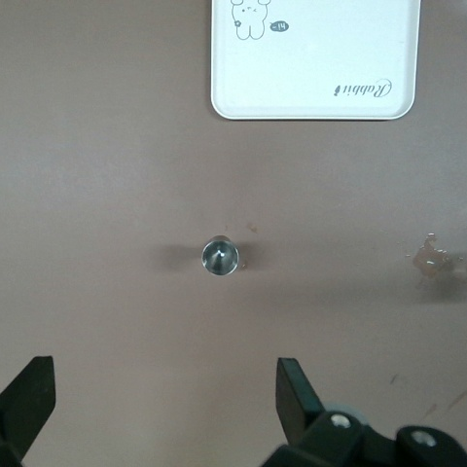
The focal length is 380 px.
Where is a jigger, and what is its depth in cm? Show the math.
Pixel: (221, 257)
Edges: (201, 255), (238, 255)
Span in pixels = 238 − 201 = 37 px
Real span ≈ 5.1 cm
Depth = focal length × real span / span in pixels = 380 × 5.1 / 37 = 52.4 cm
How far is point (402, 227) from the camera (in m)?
0.596
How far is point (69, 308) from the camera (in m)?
0.626
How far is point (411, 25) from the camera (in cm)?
56.1
